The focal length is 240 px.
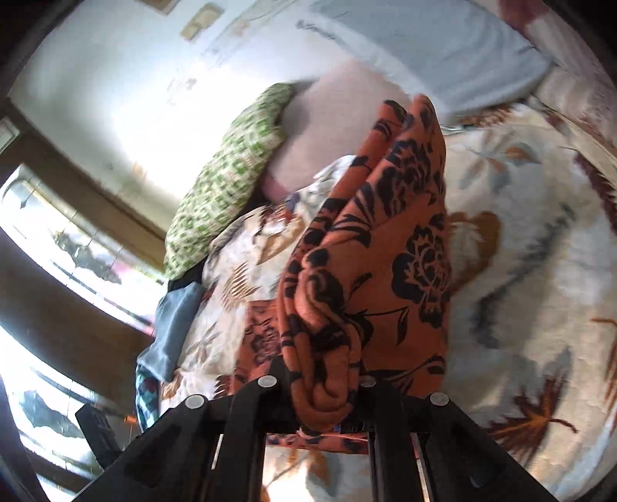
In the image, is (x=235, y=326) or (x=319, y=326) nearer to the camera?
(x=319, y=326)

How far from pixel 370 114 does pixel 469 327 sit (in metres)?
0.492

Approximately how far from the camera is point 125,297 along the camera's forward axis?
95.2 cm

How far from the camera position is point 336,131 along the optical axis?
50.9 cm

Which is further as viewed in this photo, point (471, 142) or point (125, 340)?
point (125, 340)

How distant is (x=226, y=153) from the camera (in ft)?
1.865

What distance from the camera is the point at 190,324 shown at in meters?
0.651

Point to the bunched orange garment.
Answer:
(386, 251)

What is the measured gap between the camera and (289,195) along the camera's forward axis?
0.626m

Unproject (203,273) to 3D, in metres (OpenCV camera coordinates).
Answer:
(-0.376, 0.011, 0.749)

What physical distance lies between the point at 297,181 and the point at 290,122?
0.559 ft

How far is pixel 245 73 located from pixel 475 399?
3.393 ft

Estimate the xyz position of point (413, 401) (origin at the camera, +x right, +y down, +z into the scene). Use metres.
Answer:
(0.035, 0.046, 0.070)

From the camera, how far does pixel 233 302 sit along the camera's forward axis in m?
0.556

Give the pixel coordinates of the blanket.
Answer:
(521,232)

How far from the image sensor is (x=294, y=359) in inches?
3.13

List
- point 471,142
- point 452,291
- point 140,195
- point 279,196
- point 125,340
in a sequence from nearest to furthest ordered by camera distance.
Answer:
1. point 452,291
2. point 471,142
3. point 279,196
4. point 125,340
5. point 140,195

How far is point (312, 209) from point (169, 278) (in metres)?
0.604

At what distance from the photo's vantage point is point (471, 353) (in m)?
0.193
